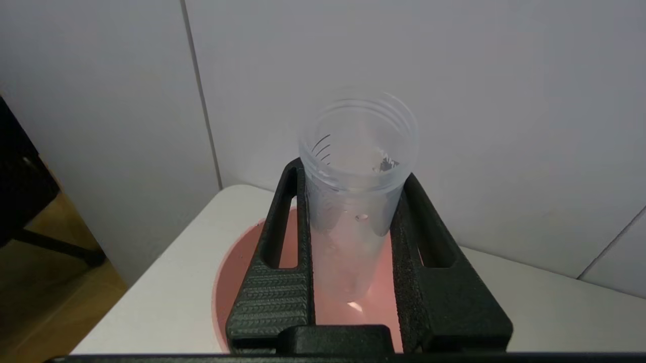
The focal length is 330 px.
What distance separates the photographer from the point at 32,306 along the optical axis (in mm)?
1029

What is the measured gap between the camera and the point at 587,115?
0.227 meters

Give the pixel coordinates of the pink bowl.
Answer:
(237, 272)

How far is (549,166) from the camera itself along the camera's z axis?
0.259 metres

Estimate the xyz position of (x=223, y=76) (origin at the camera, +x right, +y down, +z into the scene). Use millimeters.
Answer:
(-92, -98, 310)

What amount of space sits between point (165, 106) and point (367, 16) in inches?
9.63

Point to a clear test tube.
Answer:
(358, 152)

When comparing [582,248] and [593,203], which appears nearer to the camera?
[593,203]

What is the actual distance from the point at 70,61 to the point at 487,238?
495mm

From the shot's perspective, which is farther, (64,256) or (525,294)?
(64,256)

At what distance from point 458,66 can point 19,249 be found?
1.582 meters

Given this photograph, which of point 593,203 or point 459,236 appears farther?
point 459,236

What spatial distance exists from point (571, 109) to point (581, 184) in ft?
0.231

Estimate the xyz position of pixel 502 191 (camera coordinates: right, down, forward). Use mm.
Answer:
(162, 11, 288)

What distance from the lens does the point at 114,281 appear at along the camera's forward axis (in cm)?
109.7

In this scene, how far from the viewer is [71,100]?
1.361 feet

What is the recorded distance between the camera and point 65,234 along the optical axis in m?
1.235

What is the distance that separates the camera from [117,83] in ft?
1.193

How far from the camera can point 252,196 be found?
0.389 metres
